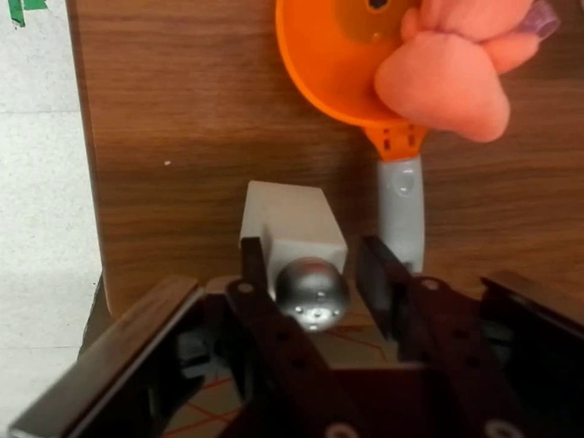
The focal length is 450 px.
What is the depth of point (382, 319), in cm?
14.7
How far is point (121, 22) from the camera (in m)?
0.186
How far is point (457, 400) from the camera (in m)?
0.076
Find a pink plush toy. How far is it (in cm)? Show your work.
Location: (455, 85)
Endpoints: (401, 23), (503, 73)
Apparent size = sqrt((503 - 401)^2 + (73 - 23)^2) = 114 px
Real size: about 4.1 cm
Distance from the camera = focal length * real size / apparent size = 450 * 4.1 / 114 = 16.2 cm
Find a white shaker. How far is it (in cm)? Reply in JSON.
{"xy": [294, 212], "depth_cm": 18.0}
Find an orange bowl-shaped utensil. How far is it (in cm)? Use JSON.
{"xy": [322, 79], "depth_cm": 17.9}
